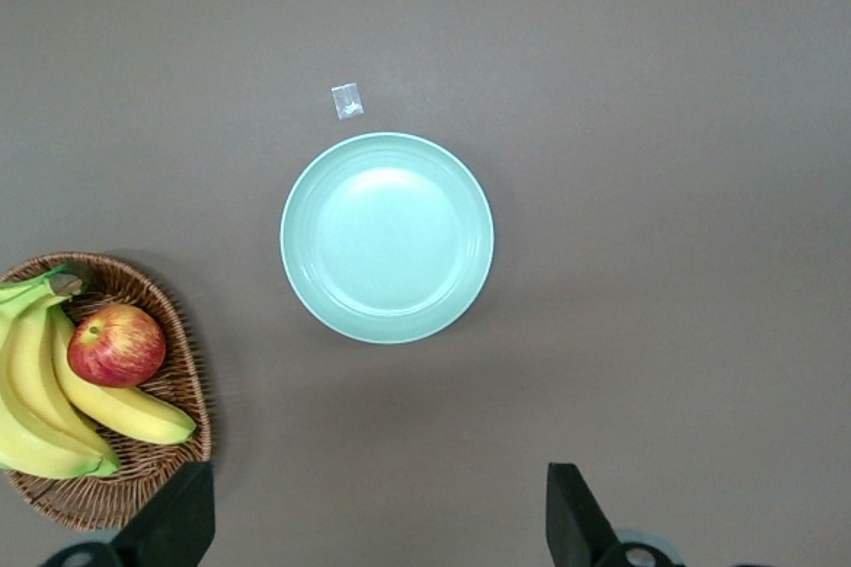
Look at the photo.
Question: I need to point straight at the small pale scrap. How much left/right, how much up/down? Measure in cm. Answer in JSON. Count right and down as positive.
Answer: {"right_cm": -5.7, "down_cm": -18.6}

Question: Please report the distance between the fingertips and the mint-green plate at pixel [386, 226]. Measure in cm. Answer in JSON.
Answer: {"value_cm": 39.0}

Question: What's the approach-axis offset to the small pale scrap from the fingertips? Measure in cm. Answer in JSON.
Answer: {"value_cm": 38.6}

